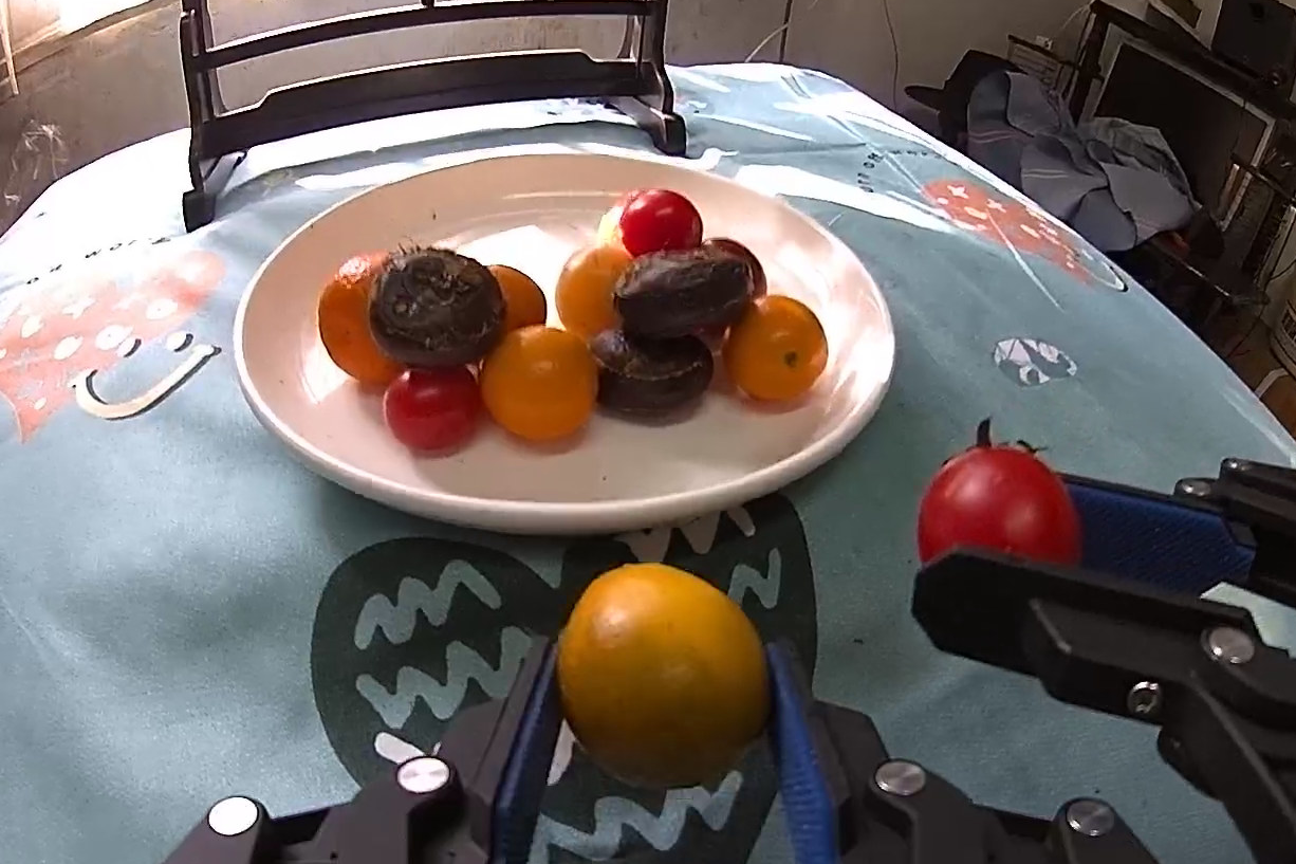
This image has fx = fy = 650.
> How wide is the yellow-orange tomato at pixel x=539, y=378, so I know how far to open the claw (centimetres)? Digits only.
3.6
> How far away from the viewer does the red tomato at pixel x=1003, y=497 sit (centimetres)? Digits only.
9.1
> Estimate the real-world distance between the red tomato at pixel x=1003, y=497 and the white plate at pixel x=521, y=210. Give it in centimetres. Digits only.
29.3
